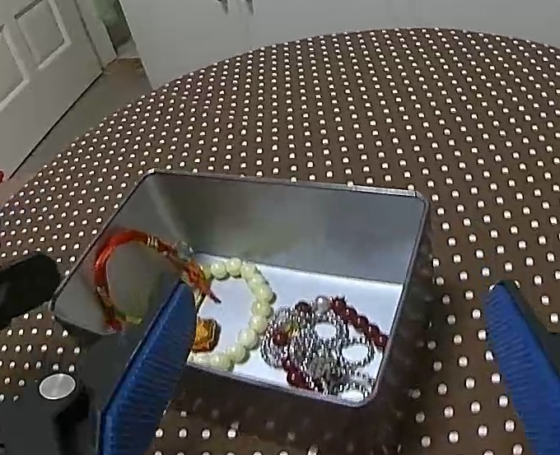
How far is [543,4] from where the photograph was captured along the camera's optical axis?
2.468 ft

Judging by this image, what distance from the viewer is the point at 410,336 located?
0.609 ft

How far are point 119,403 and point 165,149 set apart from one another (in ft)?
1.06

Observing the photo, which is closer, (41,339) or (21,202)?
(41,339)

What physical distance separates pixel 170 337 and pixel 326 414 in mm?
74

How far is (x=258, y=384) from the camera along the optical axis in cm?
15.6

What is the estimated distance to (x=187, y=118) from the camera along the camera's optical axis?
1.339ft

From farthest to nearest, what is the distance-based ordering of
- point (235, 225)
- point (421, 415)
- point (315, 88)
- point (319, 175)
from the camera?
point (315, 88) > point (319, 175) > point (235, 225) > point (421, 415)

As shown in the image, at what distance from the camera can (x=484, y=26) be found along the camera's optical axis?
84.2 cm

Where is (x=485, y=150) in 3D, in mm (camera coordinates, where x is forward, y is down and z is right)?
(297, -47, 128)

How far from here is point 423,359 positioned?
0.22 m

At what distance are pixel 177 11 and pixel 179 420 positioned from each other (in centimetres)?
114.8

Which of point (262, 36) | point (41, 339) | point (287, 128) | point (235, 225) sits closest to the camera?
point (235, 225)

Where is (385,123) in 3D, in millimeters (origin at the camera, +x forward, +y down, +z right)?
(342, -72, 73)

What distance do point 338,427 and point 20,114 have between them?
2.05 m

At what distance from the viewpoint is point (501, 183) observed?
0.28m

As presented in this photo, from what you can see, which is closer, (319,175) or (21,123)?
(319,175)

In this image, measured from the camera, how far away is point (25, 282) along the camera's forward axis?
0.15m

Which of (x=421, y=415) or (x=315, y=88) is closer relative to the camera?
(x=421, y=415)

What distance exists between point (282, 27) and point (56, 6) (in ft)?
4.64

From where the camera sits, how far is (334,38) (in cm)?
44.8

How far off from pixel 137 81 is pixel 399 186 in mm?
2024

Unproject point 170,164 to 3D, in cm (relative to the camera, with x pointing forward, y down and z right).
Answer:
(36.6, -4.4, -8.0)
